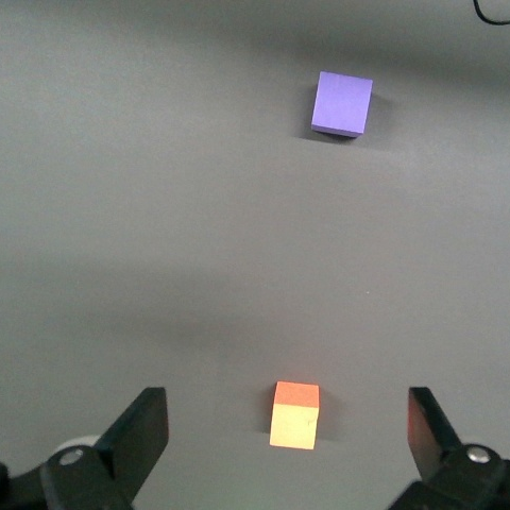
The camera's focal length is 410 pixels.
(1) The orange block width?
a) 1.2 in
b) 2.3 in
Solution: b)
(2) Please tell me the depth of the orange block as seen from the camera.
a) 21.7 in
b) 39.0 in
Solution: a)
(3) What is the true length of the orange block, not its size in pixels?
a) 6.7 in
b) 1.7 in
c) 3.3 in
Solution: c)
